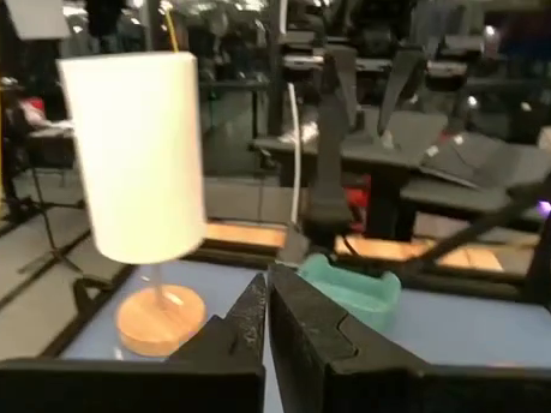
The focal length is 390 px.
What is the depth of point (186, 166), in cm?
49.3
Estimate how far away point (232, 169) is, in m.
3.943
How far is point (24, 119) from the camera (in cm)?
241.7
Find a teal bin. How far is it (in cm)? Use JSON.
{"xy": [363, 293], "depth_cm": 66.2}
